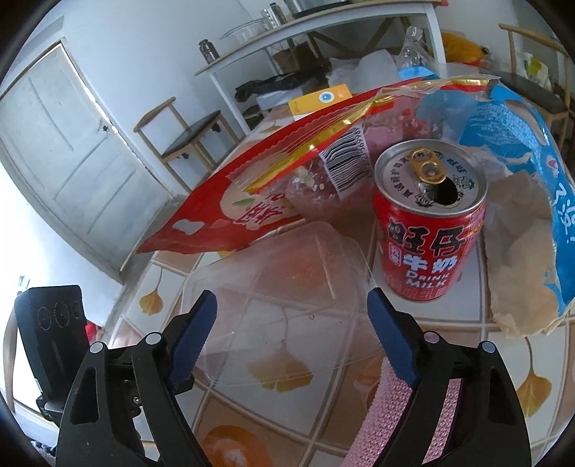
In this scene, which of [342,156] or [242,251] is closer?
[342,156]

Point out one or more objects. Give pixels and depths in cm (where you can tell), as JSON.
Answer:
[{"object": "red milk can", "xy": [428, 219], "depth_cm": 8.4}, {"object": "crumpled brown paper", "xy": [521, 252]}, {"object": "red snack bag", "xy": [259, 172], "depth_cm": 10.6}, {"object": "blue wrapper", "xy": [521, 151]}, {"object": "white desk", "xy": [326, 20]}, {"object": "chair", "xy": [187, 133]}]

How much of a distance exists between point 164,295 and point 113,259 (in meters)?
1.75

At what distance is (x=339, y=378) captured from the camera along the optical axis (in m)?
0.13

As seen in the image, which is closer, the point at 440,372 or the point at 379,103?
the point at 440,372

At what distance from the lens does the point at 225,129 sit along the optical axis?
4.303 ft

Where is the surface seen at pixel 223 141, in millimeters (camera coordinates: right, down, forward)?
(-572, -781, 1634)

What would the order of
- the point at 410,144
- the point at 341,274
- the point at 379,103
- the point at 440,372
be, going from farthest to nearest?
1. the point at 341,274
2. the point at 410,144
3. the point at 379,103
4. the point at 440,372

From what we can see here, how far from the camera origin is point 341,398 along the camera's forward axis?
11.8 cm

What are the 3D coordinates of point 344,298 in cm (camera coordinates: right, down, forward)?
(3.8, 4.6, 15.7)

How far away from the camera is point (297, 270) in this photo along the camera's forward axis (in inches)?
7.44

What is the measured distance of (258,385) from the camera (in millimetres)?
140

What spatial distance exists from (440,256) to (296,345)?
0.375 feet

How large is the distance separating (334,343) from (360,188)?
0.354 ft

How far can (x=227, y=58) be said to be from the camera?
2.566 ft

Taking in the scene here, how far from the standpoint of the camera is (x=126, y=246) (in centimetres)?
146.1

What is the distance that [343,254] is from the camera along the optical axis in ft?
0.60

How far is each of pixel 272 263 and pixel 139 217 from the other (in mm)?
1819
